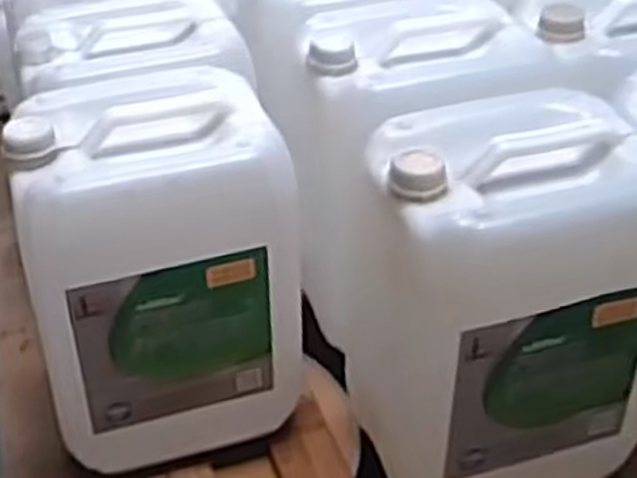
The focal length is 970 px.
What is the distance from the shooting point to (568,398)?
38.71 inches

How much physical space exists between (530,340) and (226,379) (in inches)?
13.48

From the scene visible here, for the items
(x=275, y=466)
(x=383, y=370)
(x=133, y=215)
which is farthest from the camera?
(x=275, y=466)

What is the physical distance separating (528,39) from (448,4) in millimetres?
102

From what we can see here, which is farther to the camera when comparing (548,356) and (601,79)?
(601,79)

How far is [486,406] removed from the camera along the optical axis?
0.935m

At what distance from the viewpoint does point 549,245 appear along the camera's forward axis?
0.939 m

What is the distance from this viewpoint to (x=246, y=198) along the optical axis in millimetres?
944

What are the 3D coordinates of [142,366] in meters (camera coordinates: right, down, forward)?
(-0.179, 0.129, 0.983)

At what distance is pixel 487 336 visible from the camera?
0.879 m

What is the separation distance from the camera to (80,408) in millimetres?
1006

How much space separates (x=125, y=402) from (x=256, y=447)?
0.183 metres

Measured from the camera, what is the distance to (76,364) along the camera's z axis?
0.968 metres

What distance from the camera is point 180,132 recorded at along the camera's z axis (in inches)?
38.39

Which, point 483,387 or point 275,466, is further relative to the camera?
point 275,466

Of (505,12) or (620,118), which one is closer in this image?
(620,118)

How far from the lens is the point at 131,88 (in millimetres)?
999

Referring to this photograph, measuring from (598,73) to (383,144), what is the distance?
29.8 centimetres

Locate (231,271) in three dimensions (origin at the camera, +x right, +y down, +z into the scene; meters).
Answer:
(-0.086, 0.032, 0.967)

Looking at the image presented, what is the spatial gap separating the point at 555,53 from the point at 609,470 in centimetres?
46.5

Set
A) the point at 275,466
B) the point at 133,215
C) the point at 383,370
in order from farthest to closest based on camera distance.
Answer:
1. the point at 275,466
2. the point at 383,370
3. the point at 133,215

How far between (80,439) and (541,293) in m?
0.506

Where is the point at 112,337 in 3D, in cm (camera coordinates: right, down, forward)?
(-20.5, 9.9, 96.3)
